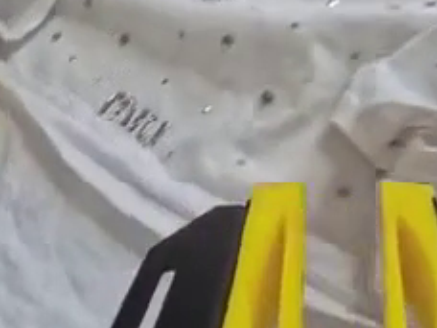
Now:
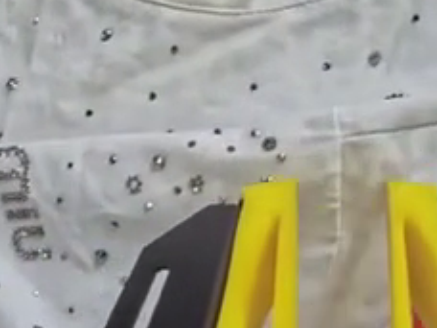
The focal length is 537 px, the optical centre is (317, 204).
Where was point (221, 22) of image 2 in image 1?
out of view
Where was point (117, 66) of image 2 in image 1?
out of view
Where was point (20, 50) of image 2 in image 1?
out of view
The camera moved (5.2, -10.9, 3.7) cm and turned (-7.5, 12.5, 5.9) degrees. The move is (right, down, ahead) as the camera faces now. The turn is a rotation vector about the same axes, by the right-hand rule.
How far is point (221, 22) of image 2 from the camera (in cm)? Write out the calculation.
Match in image 1: out of view, so can't triangulate
Depth: about 20.2 cm
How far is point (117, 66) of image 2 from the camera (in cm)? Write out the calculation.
Match in image 1: out of view, so can't triangulate
Depth: about 20.2 cm
